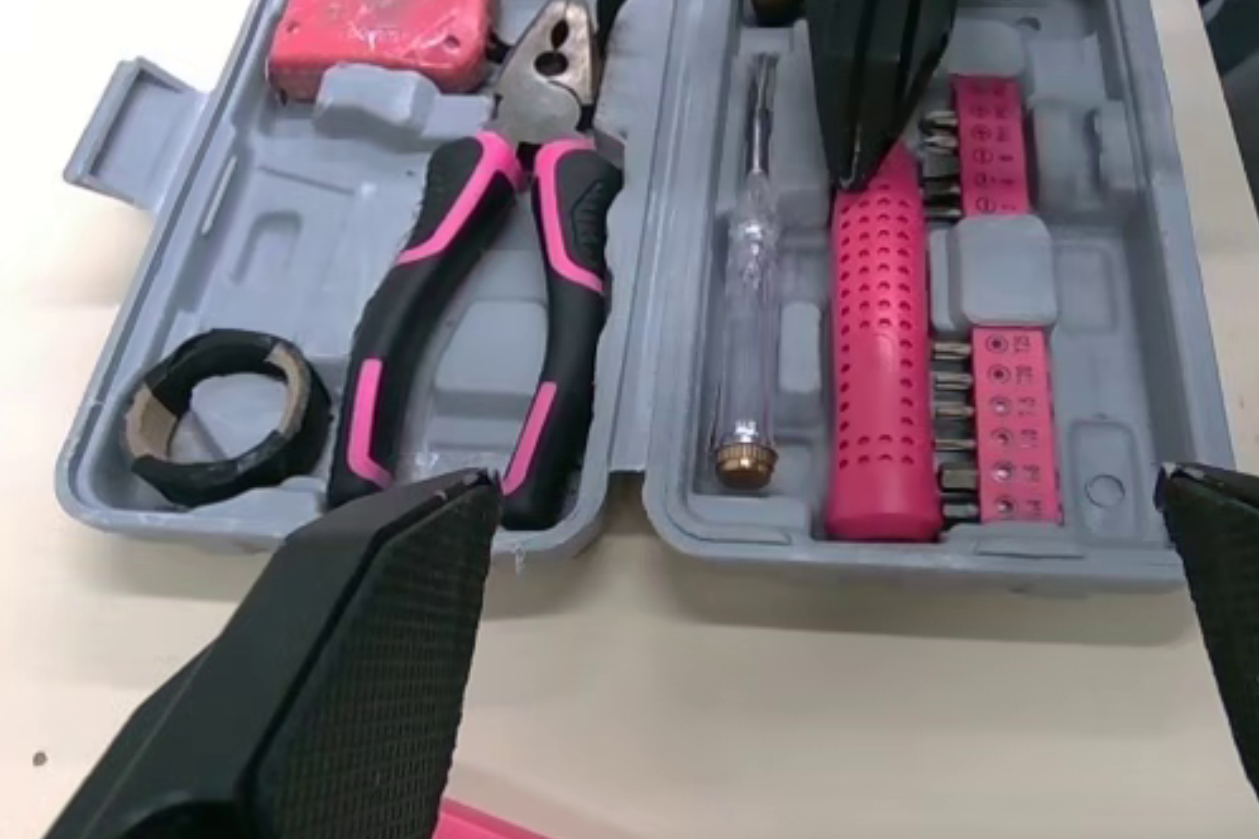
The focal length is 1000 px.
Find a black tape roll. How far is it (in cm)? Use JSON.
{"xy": [216, 355], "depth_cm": 22.9}
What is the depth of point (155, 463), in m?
0.215
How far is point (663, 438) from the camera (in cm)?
20.9
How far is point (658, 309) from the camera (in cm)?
22.5
